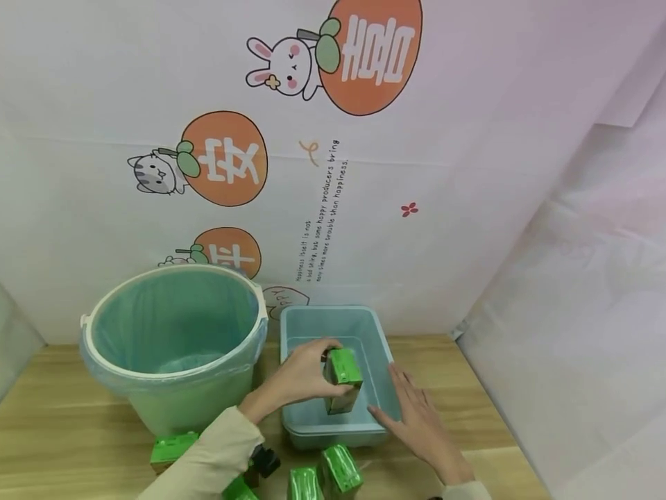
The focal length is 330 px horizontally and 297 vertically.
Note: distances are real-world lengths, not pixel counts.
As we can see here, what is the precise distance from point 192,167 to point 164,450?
46.9 centimetres

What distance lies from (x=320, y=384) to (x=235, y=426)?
121 mm

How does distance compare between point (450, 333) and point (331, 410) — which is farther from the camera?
point (450, 333)

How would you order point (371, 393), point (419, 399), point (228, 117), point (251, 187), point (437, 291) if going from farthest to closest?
point (437, 291) → point (371, 393) → point (419, 399) → point (251, 187) → point (228, 117)

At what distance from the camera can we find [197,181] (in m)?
0.486

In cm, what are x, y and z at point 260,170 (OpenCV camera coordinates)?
(-10.9, -13.1, 48.4)

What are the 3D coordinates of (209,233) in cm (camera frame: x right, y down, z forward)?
(-21.8, -3.2, 56.8)

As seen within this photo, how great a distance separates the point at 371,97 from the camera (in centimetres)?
44.6

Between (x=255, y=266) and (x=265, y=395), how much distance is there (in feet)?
0.874

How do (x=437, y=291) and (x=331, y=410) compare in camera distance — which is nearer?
(x=331, y=410)

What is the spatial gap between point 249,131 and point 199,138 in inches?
2.84

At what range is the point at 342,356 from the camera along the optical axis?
0.522 meters

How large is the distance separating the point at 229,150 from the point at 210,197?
0.093 m

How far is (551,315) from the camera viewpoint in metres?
0.661

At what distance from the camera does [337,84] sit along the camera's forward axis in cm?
42.3

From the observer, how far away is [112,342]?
0.499 meters

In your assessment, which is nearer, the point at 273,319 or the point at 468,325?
the point at 273,319

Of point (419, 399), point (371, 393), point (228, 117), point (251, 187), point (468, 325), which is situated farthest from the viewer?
point (468, 325)

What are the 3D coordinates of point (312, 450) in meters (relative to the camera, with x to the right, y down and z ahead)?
(-0.037, 0.397, 0.589)

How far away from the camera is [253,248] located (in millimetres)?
598

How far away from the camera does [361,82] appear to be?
0.429 metres

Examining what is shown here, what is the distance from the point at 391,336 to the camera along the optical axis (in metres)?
0.912

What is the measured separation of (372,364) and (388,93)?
22.91 inches
